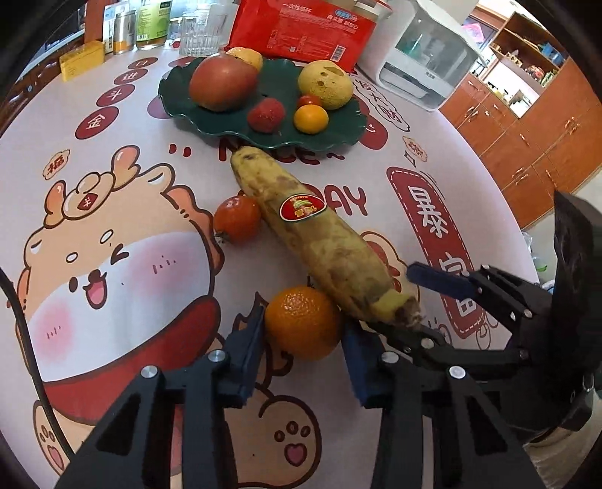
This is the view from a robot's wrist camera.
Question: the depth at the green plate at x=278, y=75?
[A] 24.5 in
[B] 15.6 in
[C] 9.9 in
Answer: [C]

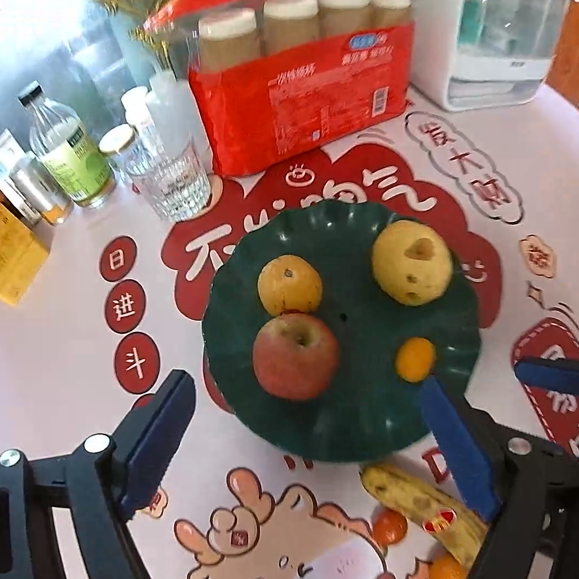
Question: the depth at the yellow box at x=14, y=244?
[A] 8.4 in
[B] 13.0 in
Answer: [B]

